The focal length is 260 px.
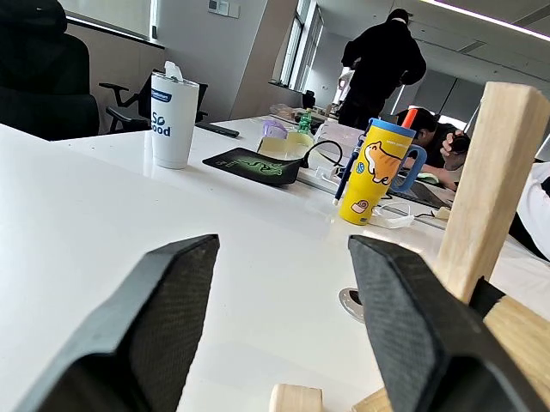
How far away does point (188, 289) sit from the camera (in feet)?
0.248

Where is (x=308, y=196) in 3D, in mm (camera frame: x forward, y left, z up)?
(633, -67, 68)

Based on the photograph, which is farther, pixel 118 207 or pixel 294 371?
pixel 118 207

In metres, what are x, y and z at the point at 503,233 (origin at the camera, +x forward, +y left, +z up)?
(0.142, -0.121, -0.004)

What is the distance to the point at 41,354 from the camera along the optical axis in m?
0.179

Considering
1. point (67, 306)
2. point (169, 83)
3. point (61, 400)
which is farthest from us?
point (169, 83)

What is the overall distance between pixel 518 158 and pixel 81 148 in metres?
0.647

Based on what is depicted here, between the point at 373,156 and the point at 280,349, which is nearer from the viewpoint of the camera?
the point at 280,349

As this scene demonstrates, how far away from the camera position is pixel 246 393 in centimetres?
19.5

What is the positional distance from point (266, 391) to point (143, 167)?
47.1cm

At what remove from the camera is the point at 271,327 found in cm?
25.5

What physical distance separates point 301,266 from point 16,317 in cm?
28.4

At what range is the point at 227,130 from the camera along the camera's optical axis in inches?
39.74

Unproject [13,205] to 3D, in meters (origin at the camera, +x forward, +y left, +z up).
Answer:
(0.307, 0.318, 0.023)

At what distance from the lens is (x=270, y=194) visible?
579mm

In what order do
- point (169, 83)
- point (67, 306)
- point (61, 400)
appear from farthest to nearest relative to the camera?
point (169, 83), point (67, 306), point (61, 400)

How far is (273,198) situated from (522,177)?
451 mm

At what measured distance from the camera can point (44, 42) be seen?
1.125 m

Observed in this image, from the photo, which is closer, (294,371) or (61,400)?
(61,400)

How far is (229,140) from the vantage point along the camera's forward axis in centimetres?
92.5

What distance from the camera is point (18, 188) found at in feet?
1.110

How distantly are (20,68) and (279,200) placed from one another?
1361 mm

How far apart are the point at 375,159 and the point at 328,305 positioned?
321 millimetres
